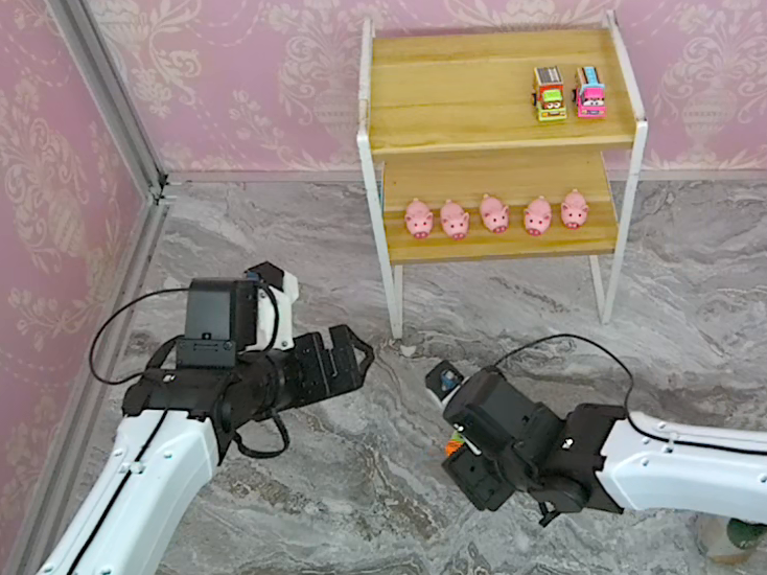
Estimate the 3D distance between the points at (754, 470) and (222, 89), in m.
0.931
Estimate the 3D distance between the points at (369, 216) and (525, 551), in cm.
41.1
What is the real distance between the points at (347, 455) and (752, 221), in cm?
69.2
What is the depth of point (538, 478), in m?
0.656
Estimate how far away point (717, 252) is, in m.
1.144
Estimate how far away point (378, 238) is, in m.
0.888
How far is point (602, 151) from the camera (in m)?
0.812
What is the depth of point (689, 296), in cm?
109.5
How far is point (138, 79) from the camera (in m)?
1.140
